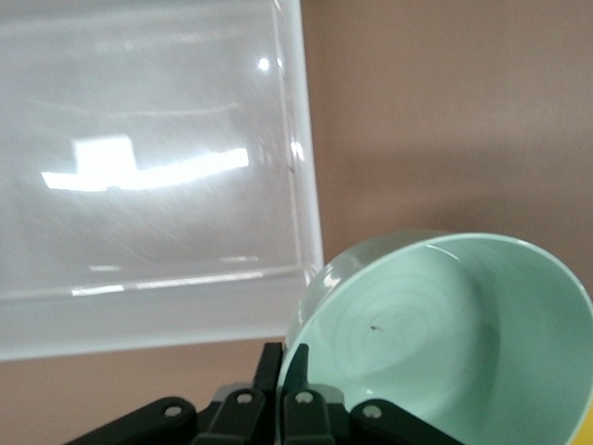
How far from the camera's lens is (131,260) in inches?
13.29

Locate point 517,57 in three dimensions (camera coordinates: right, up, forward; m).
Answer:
(0.170, 0.127, 0.309)

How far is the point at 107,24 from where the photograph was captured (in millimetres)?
311

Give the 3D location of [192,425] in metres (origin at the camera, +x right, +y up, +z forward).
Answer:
(-0.028, -0.055, 0.111)

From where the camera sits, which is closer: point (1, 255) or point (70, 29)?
point (70, 29)

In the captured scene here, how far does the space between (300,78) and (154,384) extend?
11.09 inches

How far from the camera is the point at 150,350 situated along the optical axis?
0.349 metres

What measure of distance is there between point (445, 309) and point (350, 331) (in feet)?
0.151

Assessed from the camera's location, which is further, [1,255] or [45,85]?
[1,255]

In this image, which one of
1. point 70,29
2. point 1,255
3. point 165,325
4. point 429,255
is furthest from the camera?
point 1,255

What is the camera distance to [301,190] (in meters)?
0.325

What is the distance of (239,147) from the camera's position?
0.323 metres

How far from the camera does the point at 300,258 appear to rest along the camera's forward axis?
335mm

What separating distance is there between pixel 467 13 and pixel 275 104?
0.160 m

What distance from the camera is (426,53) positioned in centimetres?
31.0

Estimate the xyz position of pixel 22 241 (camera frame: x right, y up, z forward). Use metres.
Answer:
(-0.222, -0.016, 0.337)

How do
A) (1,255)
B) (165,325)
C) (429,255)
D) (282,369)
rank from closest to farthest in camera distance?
1. (282,369)
2. (429,255)
3. (165,325)
4. (1,255)

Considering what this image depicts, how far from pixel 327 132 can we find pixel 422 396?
202mm

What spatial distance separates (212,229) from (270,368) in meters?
0.207

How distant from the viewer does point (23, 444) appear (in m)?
0.363

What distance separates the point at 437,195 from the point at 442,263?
0.499ft

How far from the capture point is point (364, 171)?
324 mm

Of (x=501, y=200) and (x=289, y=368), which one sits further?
(x=501, y=200)
